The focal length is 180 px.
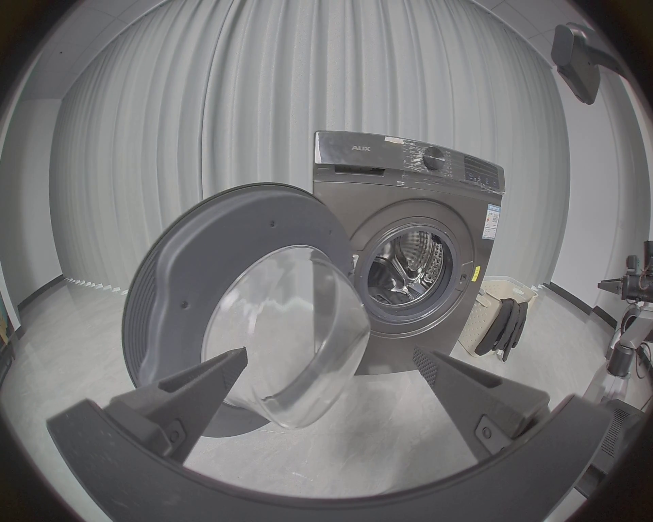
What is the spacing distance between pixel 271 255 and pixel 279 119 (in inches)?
36.31

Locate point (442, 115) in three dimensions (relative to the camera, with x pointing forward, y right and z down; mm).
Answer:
(743, 701, -874)

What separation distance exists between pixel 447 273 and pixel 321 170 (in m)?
0.51

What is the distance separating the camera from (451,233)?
17.80 inches

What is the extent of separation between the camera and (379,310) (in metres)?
0.54

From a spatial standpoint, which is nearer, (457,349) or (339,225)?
(339,225)

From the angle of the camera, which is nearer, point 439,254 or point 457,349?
point 439,254

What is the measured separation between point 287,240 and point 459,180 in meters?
0.48

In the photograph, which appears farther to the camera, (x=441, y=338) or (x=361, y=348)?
(x=441, y=338)

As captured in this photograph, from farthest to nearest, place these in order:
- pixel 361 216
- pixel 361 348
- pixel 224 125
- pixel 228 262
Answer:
pixel 224 125 > pixel 361 216 > pixel 361 348 > pixel 228 262

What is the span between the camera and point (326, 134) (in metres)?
0.36

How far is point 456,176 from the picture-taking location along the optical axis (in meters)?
0.38

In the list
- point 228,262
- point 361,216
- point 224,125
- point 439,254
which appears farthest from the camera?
point 224,125

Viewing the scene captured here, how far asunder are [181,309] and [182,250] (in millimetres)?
57

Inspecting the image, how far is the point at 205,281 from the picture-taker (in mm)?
156

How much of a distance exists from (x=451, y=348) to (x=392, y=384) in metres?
0.30

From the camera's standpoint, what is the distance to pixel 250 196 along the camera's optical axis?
183 millimetres

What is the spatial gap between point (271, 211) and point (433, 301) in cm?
59.1

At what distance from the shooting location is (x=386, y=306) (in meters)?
0.60

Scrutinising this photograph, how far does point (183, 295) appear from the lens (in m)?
0.14

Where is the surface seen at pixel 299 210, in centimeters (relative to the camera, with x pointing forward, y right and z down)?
(24.0, -3.7, -6.9)

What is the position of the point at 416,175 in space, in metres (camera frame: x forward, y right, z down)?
(0.386, 0.226, -0.213)

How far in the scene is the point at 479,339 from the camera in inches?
25.00
